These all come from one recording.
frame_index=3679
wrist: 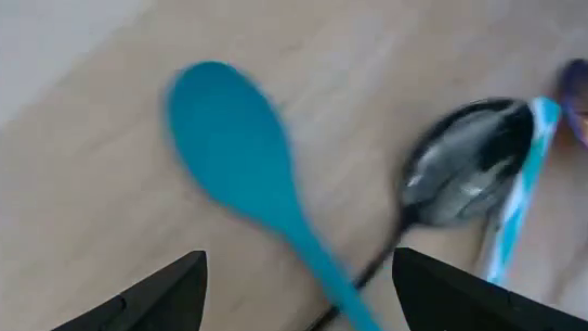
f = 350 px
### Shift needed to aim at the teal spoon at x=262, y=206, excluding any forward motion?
Left 11 mm / up 10 mm.

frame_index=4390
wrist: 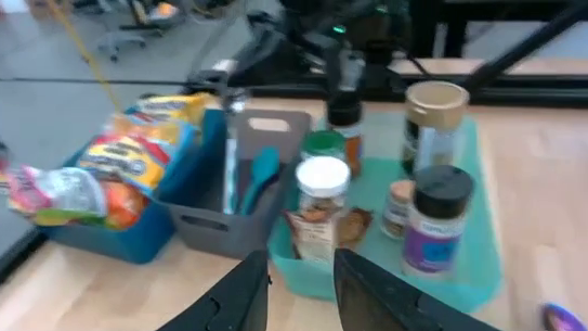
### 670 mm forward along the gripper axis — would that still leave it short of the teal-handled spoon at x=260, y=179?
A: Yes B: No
B

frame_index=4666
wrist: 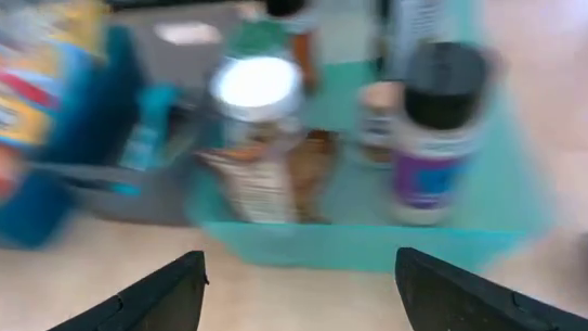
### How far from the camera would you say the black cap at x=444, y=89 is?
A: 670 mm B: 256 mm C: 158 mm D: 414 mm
C

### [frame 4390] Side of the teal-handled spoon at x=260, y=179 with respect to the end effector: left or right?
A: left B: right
A

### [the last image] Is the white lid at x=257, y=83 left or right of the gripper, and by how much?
Left 15 mm.

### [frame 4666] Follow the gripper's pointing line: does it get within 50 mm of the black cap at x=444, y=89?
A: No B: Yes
A

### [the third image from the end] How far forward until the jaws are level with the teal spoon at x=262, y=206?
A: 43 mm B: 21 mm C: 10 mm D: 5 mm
B

